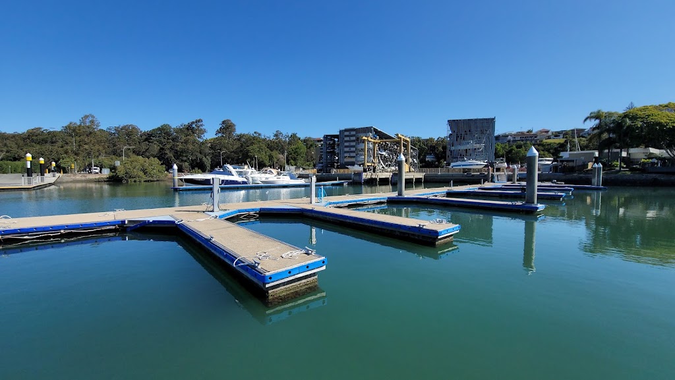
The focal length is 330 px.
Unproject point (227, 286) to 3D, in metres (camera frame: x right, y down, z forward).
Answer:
(-2.36, 2.07, 7.07)

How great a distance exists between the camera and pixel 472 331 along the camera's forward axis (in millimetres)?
5031

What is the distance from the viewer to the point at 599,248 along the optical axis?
10055 mm

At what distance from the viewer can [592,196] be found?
81.4 ft

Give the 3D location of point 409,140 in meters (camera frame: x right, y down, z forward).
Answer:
(12.53, -8.66, 57.97)

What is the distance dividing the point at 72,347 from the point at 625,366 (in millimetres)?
7370

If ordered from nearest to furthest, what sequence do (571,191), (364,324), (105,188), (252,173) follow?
1. (364,324)
2. (571,191)
3. (105,188)
4. (252,173)

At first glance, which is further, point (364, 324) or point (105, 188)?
point (105, 188)

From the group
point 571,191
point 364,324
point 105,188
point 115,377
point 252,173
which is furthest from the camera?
point 252,173

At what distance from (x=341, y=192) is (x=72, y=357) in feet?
94.5

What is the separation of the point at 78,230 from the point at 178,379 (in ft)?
34.2

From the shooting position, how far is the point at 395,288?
6.83 meters

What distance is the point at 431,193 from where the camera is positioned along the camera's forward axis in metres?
24.1

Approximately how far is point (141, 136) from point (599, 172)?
8490 centimetres

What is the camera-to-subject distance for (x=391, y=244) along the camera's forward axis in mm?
10859

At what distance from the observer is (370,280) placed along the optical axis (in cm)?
730

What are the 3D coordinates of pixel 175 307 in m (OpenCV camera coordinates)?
(-2.93, 2.13, 5.99)

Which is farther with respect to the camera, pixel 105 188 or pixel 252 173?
pixel 252 173

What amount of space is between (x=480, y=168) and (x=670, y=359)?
162 feet

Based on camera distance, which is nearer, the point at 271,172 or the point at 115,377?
the point at 115,377

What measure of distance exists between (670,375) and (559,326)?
1297mm

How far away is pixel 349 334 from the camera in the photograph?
197 inches

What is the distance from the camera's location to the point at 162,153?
65938 millimetres
